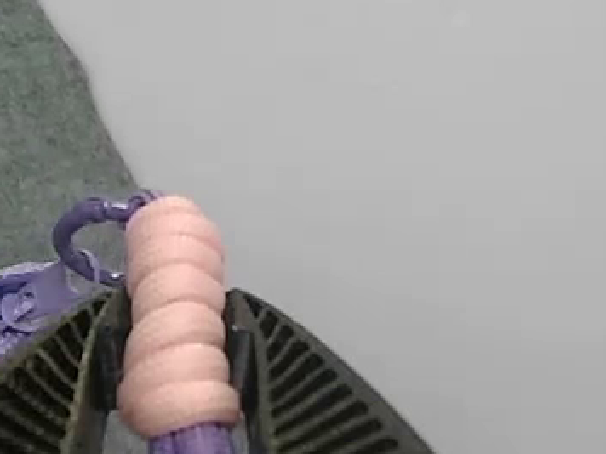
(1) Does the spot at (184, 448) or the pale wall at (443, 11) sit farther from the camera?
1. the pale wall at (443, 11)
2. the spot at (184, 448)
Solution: 1.
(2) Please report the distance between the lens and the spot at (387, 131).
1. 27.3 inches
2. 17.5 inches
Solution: 2.
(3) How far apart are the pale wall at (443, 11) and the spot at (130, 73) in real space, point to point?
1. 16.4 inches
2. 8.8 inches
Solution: 2.
